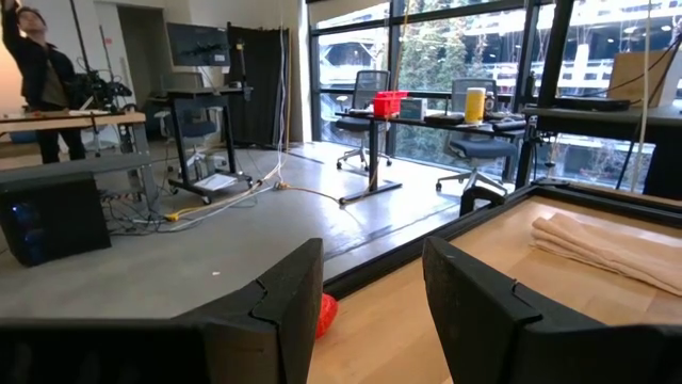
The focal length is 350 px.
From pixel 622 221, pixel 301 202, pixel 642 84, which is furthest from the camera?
pixel 301 202

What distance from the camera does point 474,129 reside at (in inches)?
78.31

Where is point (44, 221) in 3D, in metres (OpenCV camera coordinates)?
(-1.814, 0.155, 2.062)

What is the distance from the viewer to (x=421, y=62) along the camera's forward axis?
3.881 metres

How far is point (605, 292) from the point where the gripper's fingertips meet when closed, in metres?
0.441

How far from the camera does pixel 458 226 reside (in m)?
0.573

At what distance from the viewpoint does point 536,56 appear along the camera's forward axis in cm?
312.6

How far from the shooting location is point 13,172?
2.180m

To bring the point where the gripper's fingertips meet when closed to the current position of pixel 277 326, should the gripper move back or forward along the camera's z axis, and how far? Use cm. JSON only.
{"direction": "back", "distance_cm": 5.1}

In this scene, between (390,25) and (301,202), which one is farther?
(390,25)

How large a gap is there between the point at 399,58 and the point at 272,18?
6.645ft

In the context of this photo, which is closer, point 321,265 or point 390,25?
point 321,265

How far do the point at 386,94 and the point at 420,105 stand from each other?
0.352 m

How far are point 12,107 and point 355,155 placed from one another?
3.239 m

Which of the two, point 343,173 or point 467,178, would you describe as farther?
point 343,173

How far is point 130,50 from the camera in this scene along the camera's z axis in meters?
4.347

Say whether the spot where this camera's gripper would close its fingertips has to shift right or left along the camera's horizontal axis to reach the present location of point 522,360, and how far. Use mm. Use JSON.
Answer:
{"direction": "right", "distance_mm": 19}

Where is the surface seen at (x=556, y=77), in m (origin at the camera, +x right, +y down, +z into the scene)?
(0.638, -0.355, 1.026)

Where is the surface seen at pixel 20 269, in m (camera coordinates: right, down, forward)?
(-1.913, 0.435, 2.019)

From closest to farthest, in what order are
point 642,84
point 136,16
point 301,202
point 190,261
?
point 642,84 → point 190,261 → point 301,202 → point 136,16

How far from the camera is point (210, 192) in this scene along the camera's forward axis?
9.864 ft

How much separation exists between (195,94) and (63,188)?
1.142 meters

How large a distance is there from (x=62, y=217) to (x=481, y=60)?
3.701m

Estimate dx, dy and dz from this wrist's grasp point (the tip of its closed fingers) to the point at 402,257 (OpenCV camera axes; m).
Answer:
(0.070, 0.067, 0.368)

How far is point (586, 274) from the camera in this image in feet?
1.479

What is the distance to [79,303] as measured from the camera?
1704 millimetres

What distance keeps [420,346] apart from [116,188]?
3400 millimetres
